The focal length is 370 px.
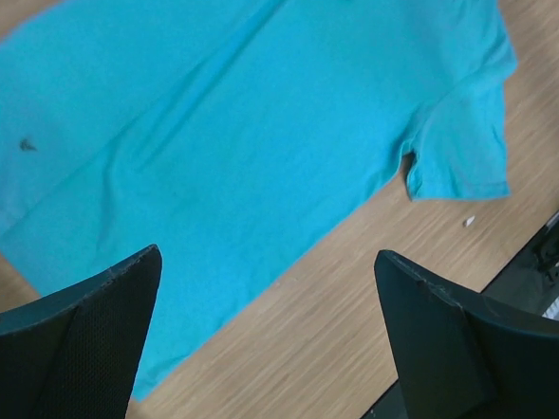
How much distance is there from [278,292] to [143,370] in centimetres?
15.1

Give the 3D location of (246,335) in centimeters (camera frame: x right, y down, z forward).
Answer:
(-3.5, 13.1, 39.0)

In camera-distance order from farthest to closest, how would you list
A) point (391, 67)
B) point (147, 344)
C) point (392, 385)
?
1. point (392, 385)
2. point (391, 67)
3. point (147, 344)

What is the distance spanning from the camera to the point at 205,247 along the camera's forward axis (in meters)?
0.367

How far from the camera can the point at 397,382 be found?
467 mm

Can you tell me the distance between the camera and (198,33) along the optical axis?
0.350 meters

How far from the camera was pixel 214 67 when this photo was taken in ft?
1.169

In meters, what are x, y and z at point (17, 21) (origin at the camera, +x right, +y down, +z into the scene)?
(-0.213, -0.153, 0.299)

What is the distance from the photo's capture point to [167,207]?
0.350 meters

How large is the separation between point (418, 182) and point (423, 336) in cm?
37.5

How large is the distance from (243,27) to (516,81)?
1.257ft

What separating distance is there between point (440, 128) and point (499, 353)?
440mm

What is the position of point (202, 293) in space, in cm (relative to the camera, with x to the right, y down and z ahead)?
(-7.6, 8.3, 36.9)

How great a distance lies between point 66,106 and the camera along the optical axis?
1.033 feet

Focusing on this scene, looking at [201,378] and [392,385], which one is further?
[392,385]

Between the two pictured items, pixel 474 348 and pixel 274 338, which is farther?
pixel 274 338

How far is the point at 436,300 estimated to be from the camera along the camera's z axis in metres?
0.095

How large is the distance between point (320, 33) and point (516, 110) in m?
0.307

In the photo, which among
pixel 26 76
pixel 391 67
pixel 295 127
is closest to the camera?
pixel 26 76

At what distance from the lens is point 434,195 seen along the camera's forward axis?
461 millimetres

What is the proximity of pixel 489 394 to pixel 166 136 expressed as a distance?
32.6 centimetres

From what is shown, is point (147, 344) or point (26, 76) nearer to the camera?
point (26, 76)

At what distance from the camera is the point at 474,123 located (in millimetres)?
477
